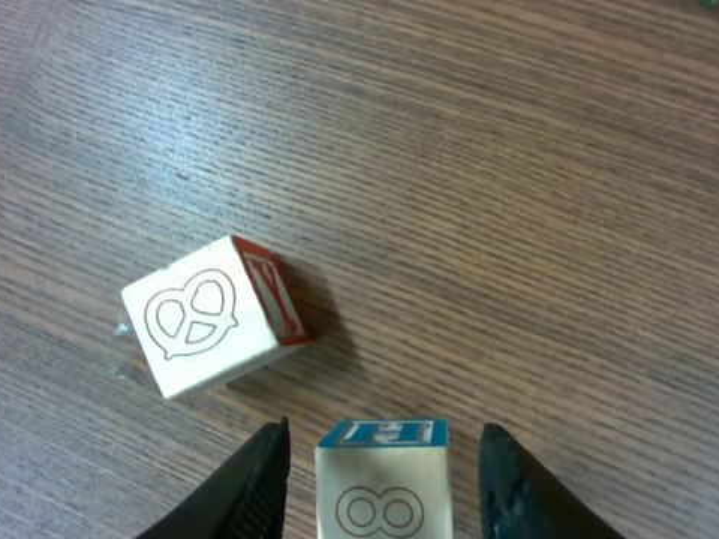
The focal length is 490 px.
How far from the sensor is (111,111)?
15.8cm

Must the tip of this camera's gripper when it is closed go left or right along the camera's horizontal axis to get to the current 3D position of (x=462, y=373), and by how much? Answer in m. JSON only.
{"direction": "right", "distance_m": 0.024}

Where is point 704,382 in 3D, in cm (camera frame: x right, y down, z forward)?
(9.2, 3.0, 12.4)

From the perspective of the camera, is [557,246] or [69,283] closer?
[557,246]

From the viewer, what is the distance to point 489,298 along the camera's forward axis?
0.440ft

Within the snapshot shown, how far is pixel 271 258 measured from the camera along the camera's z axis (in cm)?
14.2

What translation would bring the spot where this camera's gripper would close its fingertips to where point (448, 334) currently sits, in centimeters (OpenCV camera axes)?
(2.1, -1.6, 4.0)

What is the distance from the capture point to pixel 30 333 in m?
0.155

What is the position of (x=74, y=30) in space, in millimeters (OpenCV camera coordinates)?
(-93, -78, 163)

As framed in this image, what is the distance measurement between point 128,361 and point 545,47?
15.5 cm

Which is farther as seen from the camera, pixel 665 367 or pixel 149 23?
pixel 149 23

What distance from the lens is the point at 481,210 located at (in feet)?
0.448

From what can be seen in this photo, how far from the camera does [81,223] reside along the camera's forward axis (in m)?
0.156

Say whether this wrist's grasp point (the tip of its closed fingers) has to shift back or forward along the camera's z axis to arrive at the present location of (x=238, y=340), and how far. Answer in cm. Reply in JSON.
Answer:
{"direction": "forward", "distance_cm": 1.8}

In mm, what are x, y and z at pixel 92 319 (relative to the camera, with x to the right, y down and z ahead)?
(-82, 15, 152)

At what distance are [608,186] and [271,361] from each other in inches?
4.12

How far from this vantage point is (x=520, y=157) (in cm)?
13.6

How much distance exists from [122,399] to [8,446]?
4.0 cm

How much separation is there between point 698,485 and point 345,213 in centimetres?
12.0

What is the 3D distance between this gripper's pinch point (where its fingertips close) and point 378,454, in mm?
9

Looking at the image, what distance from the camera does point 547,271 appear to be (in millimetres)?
132

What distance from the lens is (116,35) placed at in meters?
0.160

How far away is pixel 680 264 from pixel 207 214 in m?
0.136

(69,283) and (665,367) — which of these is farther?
(69,283)

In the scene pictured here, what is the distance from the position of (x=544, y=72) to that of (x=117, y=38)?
13.5 centimetres
